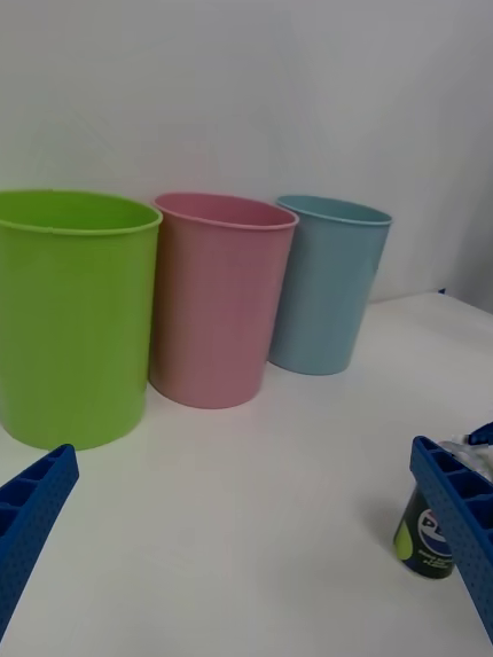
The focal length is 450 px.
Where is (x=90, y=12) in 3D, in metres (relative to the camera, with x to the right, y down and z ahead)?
(-0.155, -0.314, 0.442)

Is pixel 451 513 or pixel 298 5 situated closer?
pixel 451 513

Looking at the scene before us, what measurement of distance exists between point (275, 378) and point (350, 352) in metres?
0.124

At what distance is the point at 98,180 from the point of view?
1.695 feet

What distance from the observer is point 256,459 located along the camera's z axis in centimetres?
47.3

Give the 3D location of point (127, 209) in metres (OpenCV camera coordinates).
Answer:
(-0.128, -0.129, 0.487)

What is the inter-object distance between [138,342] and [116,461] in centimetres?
11.9

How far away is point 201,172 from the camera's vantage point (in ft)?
1.920

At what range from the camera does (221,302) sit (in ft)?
1.574

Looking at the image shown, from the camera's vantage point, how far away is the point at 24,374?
41.3cm

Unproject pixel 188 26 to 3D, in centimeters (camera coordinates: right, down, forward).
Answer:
(-6.5, -33.9, 50.1)

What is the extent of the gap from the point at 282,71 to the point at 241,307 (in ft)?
1.119

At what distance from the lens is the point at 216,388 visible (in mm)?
530

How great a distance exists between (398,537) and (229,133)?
50.3cm

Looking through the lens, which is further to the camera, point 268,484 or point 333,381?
point 333,381

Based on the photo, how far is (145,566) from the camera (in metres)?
0.347

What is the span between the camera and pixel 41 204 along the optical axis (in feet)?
1.550

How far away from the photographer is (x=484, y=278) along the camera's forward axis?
1.234 meters

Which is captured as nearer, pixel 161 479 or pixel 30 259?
pixel 30 259

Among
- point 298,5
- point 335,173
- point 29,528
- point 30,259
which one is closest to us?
point 29,528

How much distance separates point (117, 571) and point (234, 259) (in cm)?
29.4

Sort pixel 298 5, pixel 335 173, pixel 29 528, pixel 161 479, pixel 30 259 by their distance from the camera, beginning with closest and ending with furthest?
pixel 29 528 → pixel 30 259 → pixel 161 479 → pixel 298 5 → pixel 335 173

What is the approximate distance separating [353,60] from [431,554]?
2.121ft
